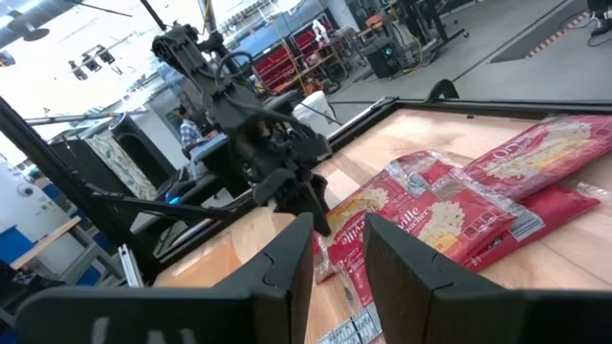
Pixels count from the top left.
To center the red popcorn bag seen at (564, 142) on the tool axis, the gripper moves 27.8 cm to the right and 3.3 cm down.
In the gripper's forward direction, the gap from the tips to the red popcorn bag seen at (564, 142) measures 23.9 cm.
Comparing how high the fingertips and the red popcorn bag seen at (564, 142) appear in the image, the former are lower.
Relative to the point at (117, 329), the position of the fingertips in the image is higher.
